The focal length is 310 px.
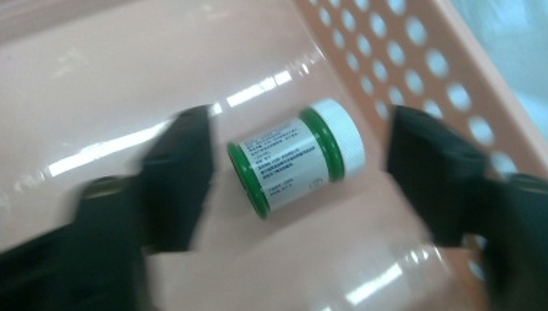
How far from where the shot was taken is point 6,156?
0.528ft

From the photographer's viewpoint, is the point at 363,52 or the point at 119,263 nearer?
the point at 119,263

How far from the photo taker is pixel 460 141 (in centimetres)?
8.0

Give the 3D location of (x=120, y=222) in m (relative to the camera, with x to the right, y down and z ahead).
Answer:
(-0.031, 0.014, 0.066)

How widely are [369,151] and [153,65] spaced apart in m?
0.131

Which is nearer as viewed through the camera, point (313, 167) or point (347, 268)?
point (313, 167)

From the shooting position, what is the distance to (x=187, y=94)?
0.176 m

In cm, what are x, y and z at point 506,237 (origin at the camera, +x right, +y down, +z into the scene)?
(4.8, 1.7, 6.3)

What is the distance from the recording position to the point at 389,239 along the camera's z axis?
0.554 ft

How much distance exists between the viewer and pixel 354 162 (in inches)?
5.92

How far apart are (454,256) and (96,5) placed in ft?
0.793

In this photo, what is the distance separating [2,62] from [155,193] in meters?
0.159

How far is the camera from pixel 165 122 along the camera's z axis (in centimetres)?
17.1

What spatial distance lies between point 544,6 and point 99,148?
300 mm

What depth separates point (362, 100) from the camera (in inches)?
6.80

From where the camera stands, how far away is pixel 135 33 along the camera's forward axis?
0.592 ft

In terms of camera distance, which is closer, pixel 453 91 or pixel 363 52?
pixel 453 91

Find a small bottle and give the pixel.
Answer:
[297,165]
